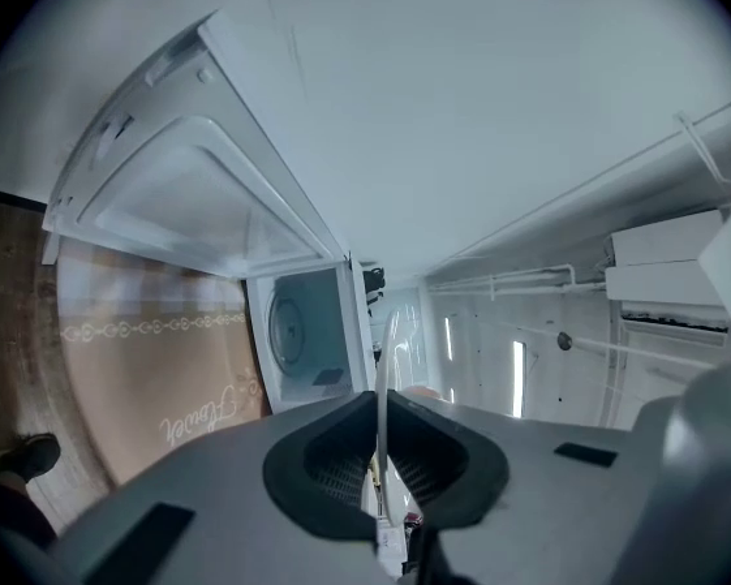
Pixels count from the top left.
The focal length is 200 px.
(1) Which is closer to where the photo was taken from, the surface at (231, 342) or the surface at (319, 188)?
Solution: The surface at (231, 342)
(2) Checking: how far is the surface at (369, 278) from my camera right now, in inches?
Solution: 94.4 in
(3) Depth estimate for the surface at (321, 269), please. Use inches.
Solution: 15.2 in
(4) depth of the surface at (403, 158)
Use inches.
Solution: 21.5 in
